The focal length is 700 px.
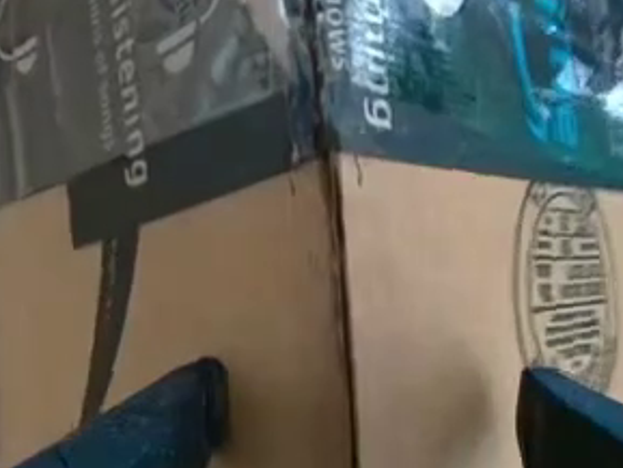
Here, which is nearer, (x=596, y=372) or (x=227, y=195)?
(x=227, y=195)

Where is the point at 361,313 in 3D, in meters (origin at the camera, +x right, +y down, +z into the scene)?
(0.007, 0.011, 0.094)

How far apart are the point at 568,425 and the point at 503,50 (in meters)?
0.073

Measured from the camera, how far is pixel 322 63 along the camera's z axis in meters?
0.096

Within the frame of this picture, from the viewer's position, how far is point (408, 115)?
0.107 meters

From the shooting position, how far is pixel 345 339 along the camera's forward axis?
0.302 feet

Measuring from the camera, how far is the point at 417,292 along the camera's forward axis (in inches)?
4.08

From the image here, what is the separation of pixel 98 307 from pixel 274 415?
0.148 ft

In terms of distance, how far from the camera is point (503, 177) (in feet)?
0.412

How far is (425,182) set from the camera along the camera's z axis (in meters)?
0.109

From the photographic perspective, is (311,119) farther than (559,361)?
No

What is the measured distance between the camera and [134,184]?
119mm

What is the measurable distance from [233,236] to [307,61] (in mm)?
27

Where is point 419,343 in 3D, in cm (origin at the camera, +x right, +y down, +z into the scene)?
(1.6, 1.6, 10.2)

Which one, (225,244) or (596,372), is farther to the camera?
(596,372)

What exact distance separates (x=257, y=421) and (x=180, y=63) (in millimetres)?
57

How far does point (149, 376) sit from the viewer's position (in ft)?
0.381

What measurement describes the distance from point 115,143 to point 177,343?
0.038 metres

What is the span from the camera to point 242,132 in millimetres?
103

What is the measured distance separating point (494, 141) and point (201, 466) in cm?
7.4

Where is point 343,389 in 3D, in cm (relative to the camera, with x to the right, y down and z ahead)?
(0.4, 2.1, 9.1)
